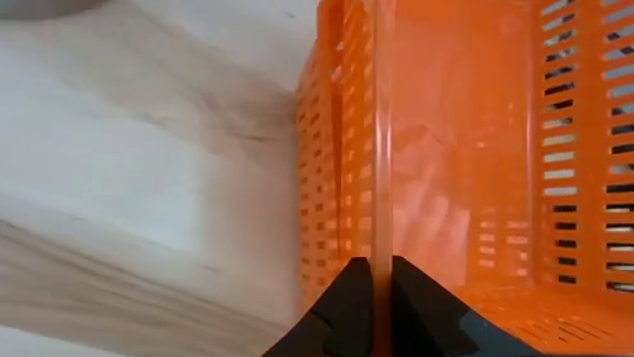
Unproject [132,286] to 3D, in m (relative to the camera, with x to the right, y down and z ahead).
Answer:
(-0.072, 0.043, 0.166)

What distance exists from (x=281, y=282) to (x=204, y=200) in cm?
5.1

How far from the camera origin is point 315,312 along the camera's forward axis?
0.239ft

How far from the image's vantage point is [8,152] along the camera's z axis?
156mm

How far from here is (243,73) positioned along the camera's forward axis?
0.652 feet

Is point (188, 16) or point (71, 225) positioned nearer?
point (71, 225)

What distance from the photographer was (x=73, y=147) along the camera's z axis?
6.48 inches

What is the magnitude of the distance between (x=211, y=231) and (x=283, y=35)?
10.1 centimetres

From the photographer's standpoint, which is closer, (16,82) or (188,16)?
(16,82)

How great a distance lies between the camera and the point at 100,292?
6.32 inches

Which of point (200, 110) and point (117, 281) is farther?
point (200, 110)

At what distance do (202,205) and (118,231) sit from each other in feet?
0.112

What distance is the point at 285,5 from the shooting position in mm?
213

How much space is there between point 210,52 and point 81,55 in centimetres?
5.1

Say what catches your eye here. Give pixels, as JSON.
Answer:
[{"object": "orange basket", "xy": [506, 161]}]

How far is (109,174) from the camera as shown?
0.168 metres

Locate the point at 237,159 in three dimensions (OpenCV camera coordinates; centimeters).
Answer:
(-3.5, -0.8, 19.2)

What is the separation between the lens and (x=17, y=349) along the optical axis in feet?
0.484
